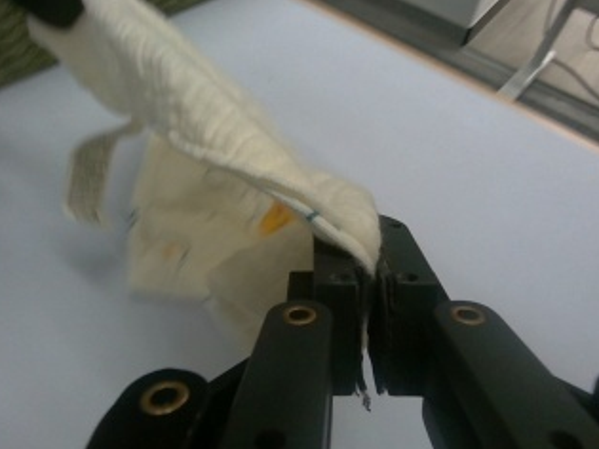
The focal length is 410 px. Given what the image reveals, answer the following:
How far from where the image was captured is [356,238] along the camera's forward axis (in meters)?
0.097

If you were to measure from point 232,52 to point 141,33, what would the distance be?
28.9cm

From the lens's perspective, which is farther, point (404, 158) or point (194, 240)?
point (404, 158)

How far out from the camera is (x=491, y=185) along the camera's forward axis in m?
0.327

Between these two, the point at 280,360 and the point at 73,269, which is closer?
the point at 280,360

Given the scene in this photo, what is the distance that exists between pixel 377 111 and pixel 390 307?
320 mm

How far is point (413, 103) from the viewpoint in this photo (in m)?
0.380

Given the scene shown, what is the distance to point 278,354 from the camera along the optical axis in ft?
0.204

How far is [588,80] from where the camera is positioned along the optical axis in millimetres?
1457

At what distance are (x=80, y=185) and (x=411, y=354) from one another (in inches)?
9.38

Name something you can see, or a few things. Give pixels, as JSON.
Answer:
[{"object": "cloth", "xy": [204, 177]}]

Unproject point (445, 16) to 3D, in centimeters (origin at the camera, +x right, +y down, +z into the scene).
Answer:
(56.7, -80.4, 155.7)

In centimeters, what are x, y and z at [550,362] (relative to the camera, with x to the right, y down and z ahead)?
(15.6, 8.6, 24.7)

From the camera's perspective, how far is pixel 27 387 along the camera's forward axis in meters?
0.227

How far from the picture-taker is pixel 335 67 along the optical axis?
1.331 ft

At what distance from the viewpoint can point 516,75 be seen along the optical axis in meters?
1.431

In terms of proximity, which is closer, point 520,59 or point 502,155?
point 502,155

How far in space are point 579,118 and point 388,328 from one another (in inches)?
63.25
